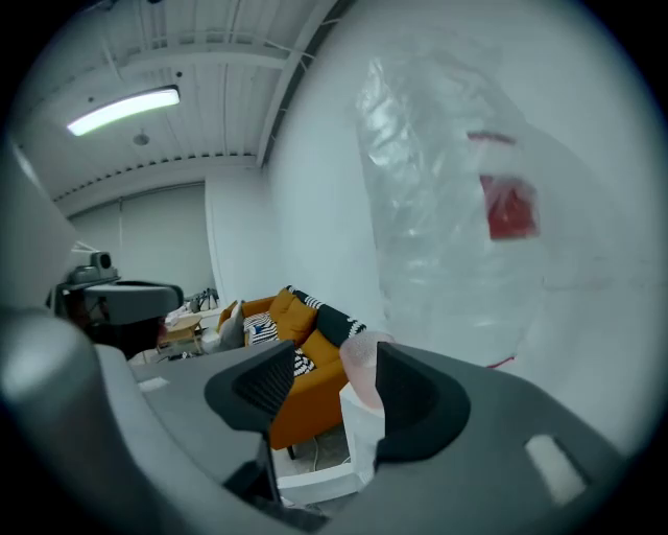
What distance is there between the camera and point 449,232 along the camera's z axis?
5.16 inches

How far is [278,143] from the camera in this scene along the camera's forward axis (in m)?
1.760

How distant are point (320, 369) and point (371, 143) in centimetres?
82.6

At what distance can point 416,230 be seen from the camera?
159mm

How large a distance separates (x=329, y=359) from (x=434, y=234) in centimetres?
87.9

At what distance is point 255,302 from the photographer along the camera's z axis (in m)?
1.945

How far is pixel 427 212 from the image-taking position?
144 millimetres

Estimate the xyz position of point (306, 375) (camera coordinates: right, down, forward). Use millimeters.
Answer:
(-138, 504, 623)

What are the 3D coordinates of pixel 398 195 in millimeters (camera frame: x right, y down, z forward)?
(72, -80, 170)

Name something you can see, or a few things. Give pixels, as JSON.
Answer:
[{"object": "pink cup", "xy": [360, 369]}, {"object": "water bottle", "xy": [450, 210]}, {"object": "white stand", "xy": [365, 432]}]

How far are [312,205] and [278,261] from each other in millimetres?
1715

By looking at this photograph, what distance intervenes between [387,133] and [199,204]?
10.875 ft

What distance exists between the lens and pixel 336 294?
3.455 feet

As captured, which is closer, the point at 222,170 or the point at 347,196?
the point at 347,196

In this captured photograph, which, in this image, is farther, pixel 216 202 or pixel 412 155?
pixel 216 202

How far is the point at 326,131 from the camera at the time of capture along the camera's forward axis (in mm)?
848

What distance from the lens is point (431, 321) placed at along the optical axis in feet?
0.538
